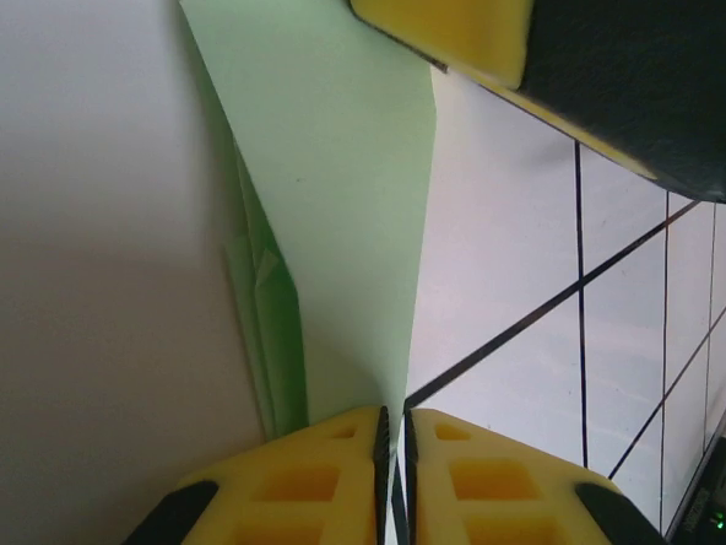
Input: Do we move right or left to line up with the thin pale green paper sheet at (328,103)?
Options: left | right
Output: left
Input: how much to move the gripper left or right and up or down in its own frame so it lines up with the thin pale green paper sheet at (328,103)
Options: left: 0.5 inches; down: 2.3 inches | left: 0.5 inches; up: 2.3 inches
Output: left: 0.5 inches; up: 2.3 inches
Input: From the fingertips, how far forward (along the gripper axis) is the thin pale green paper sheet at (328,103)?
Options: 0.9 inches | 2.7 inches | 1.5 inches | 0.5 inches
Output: 0.9 inches
